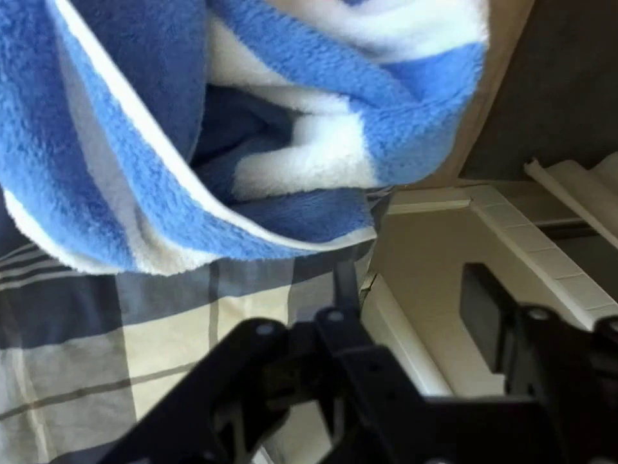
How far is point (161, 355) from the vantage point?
451mm

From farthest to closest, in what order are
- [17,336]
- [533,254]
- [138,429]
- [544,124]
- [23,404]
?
[544,124], [533,254], [23,404], [17,336], [138,429]

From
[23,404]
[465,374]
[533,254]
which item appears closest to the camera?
[23,404]

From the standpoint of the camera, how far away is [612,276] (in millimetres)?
1301

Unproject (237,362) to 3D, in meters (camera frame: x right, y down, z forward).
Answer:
(-0.016, 0.029, 0.105)

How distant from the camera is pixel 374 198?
0.47m

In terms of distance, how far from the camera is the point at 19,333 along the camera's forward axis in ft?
1.21

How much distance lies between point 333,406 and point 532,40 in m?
1.39

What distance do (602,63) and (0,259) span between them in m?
1.59

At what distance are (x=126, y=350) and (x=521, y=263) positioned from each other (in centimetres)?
103.6

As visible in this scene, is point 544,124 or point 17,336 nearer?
point 17,336

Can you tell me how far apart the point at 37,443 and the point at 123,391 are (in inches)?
3.47

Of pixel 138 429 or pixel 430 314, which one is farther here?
pixel 430 314

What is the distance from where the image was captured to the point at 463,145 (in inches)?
55.35

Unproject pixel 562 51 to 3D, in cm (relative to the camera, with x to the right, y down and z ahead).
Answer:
(70.8, -50.3, 129.6)

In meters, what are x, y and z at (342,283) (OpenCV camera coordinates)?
(0.011, 0.016, 0.149)

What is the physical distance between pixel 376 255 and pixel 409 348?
0.30 metres

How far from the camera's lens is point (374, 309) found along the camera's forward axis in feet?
3.37

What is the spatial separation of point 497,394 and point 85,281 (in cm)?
75.8

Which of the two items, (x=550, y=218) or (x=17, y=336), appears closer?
(x=17, y=336)

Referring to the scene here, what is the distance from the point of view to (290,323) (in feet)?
1.67

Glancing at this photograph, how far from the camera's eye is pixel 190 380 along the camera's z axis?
100mm

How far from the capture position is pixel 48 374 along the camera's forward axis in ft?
1.33
